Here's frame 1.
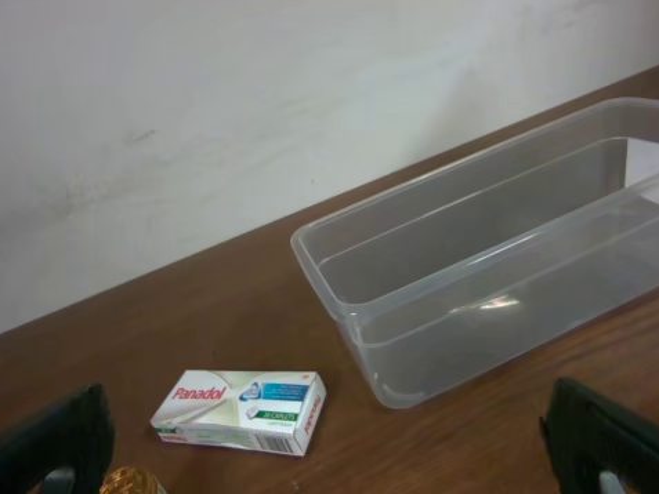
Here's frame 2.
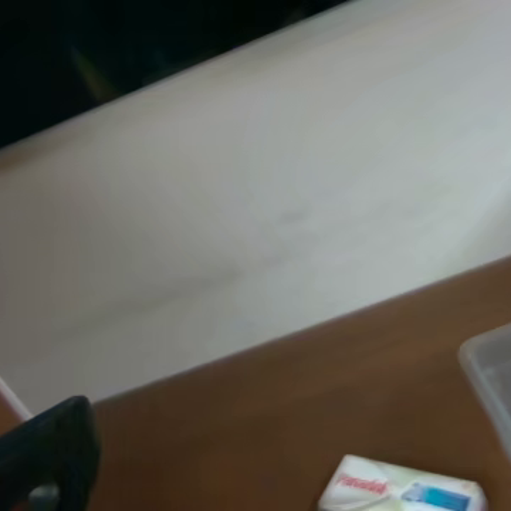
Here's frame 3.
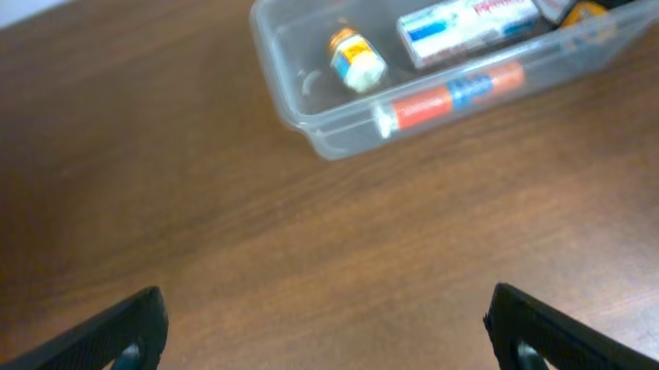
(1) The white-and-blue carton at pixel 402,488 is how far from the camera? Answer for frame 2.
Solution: Measured from the camera, the white-and-blue carton at pixel 402,488 is 14.1 inches away.
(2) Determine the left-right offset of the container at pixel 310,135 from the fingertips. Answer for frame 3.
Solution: The off-center distance of the container at pixel 310,135 from the gripper centerline is 0.7 inches to the left.
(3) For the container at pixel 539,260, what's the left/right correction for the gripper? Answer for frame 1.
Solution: The arm's lateral step to align the jaws with the container at pixel 539,260 is 4.9 inches to the right.
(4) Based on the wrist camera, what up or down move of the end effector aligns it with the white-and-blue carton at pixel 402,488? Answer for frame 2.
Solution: Viewed through the wrist-mounted camera, the white-and-blue carton at pixel 402,488 is displaced vertically from the gripper's boresight by 9.8 inches down.
